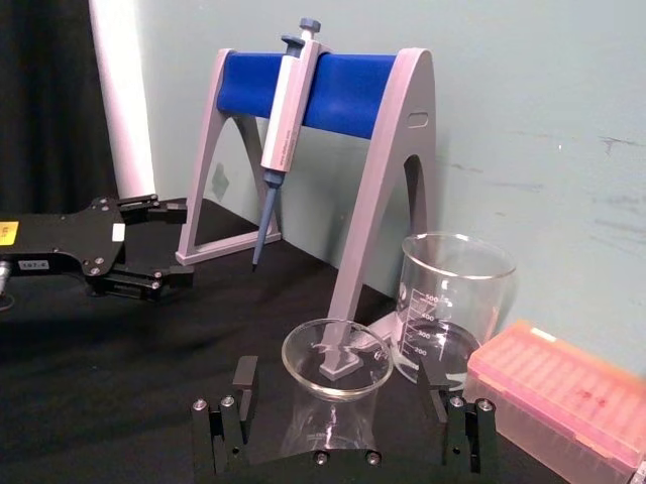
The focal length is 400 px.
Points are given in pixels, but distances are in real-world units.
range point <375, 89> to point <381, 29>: 5.5 in.
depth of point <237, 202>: 29.2 in.
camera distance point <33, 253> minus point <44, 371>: -2.5 in.
